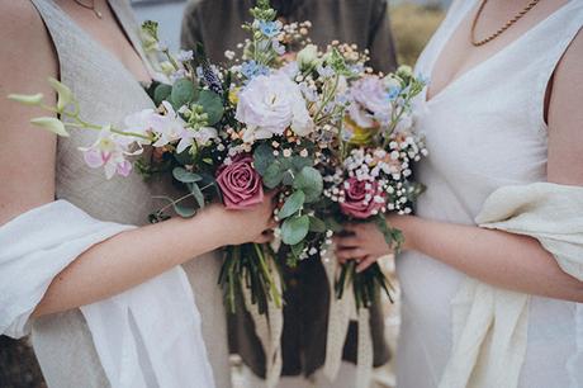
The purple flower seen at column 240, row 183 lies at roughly 80.5 cm from the camera.
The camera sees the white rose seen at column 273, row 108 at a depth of 75.9 cm.
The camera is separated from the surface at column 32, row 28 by 70.8 cm.
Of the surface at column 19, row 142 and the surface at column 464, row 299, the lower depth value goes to the surface at column 19, row 142.
